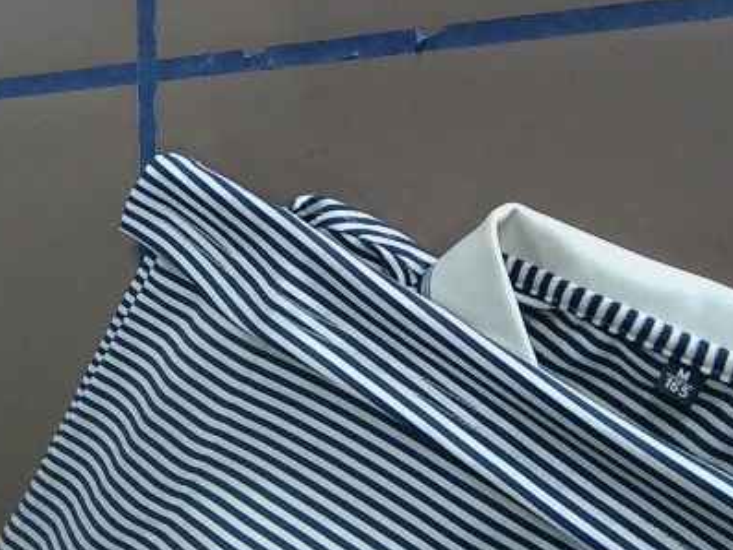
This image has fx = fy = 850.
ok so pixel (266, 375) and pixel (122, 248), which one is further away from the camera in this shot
pixel (122, 248)
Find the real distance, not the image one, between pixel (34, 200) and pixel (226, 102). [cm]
approximately 10.6 centimeters
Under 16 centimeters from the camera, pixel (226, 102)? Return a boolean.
false
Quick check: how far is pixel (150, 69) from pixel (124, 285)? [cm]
approximately 9.6 centimeters
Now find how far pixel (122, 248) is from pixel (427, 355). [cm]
approximately 15.8 centimeters
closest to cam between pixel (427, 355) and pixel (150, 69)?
pixel (427, 355)
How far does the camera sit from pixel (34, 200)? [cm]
approximately 40.0 centimeters
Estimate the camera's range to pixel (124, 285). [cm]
approximately 38.3 centimeters
